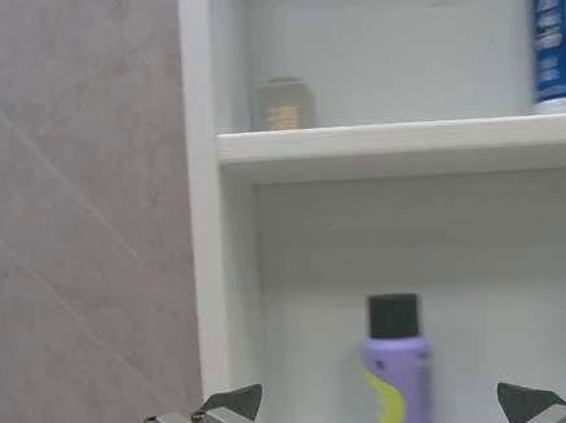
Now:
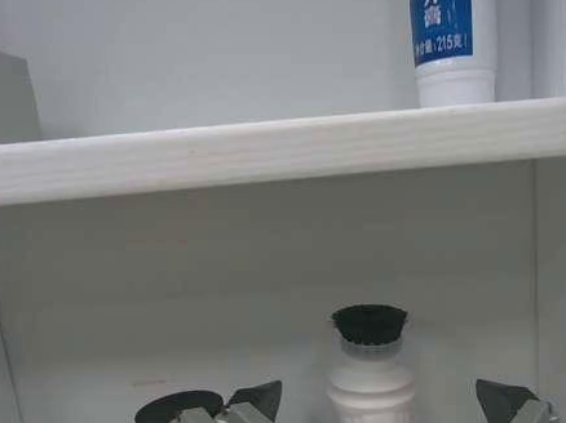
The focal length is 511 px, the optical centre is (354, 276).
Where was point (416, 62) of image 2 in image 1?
[535, 101]
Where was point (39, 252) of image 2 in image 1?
[291, 211]
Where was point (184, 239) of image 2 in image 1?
[381, 207]
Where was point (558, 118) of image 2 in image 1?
out of view
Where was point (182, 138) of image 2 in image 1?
[431, 126]
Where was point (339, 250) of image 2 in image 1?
[478, 218]
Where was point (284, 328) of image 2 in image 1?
[440, 268]
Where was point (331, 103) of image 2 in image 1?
[479, 126]
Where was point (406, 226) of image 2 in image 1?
[523, 204]
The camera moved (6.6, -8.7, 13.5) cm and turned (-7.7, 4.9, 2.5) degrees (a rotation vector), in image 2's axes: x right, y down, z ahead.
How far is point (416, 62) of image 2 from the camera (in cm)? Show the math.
Match in image 1: (535, 101)
Lens distortion: small
Corrected for the turn = (535, 101) rotated by (7.7, -4.9, -2.5) degrees = (487, 19)
Shift in x = 487 − 416 = 71 px
Pixels from centre = 487 − 354 = 133 px
Depth = (focal length × move right − pixels from centre × move ahead) ÷ shift = (511 × 6.6 − 133 × 13.5) ÷ 71 = (3372.6 − 1795.5) ÷ 71 = 1577.1 ÷ 71 = 22.2 cm
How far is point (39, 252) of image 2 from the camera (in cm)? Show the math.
Match in image 1: (291, 211)
Lens distortion: small
Corrected for the turn = (291, 211) rotated by (7.7, -4.9, -2.5) degrees = (239, 142)
Shift in x = 239 − 39 = 200 px
Pixels from centre = 239 − 354 = -115 px
Depth = (focal length × move right − pixels from centre × move ahead) ÷ shift = (511 × 6.6 − (-115) × 13.5) ÷ 200 = (3372.6 − (-1552.5)) ÷ 200 = 4925.1 ÷ 200 = 24.6 cm
